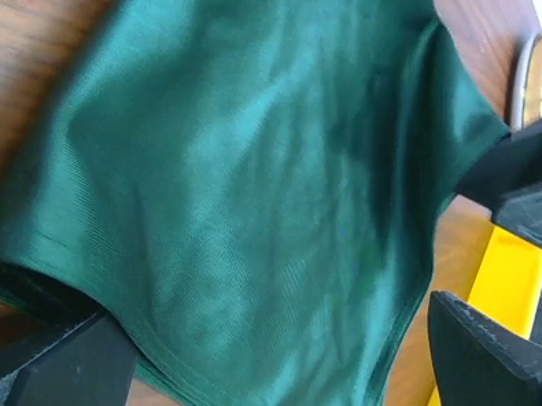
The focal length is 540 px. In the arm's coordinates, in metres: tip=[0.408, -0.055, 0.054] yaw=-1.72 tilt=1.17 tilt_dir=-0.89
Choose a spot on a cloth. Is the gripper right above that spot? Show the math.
Cloth: at (236, 170)
Where the gripper would land: (176, 282)
Offset right in the image ~ 0.030 m
Offset up in the image ~ 0.035 m
Image right, in the arm's axes = (cos(yaw), sin(yaw)) = (cos(-1.72), sin(-1.72)) = (-0.149, -0.989)
Image up, in the arm's axes = (-sin(yaw), cos(yaw)) = (0.989, -0.149)
Move = offset right * image right + offset up * image up = 0.030 * (-0.149, -0.989) + 0.035 * (0.989, -0.149) = (0.030, -0.035) m
New position = tip + move = (0.408, -0.055) + (0.030, -0.035) = (0.438, -0.090) m
Length of the move = sqrt(0.030**2 + (-0.035)**2) = 0.046 m
Lined up (within 0.02 m)? 0.046 >= 0.02, so no
